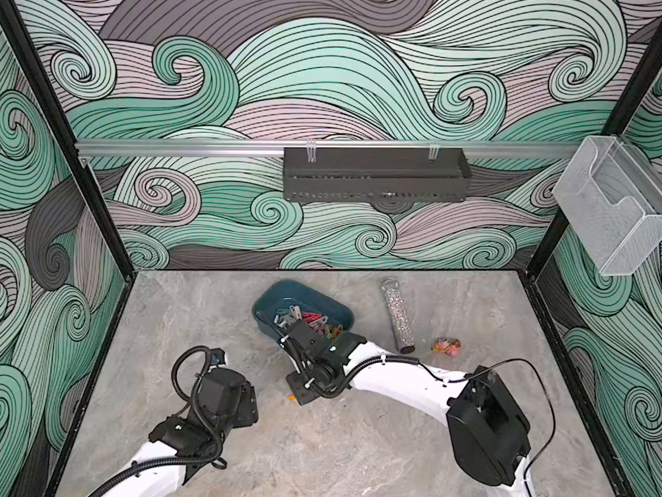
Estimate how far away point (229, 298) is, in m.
1.178
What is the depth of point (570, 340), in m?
1.110
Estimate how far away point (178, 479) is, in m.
0.563
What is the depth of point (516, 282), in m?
1.209
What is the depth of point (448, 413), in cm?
51.2
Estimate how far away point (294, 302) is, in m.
1.134
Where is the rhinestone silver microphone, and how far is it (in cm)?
(390, 286), 114.4 cm
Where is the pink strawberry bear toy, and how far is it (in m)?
(451, 346), 1.023 m
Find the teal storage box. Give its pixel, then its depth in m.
(272, 296), 1.104 m
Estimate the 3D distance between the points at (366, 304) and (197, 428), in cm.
64.8
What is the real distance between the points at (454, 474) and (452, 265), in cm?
62.2
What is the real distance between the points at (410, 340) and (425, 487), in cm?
33.8
